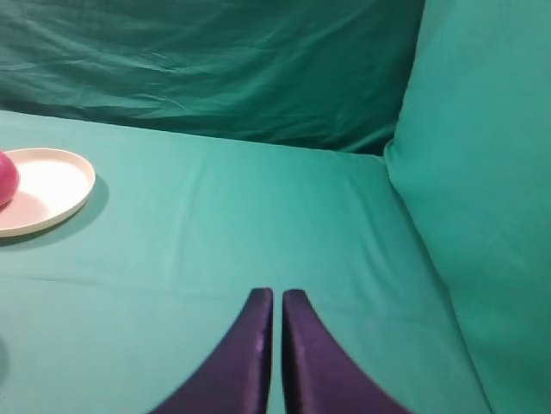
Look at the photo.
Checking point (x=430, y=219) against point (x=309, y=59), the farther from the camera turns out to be point (x=309, y=59).
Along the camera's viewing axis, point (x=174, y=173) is 652 millimetres out.
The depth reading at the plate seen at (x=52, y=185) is 596 millimetres.
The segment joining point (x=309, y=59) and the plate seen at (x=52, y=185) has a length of 435 millimetres.
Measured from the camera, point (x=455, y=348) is 450 millimetres away.
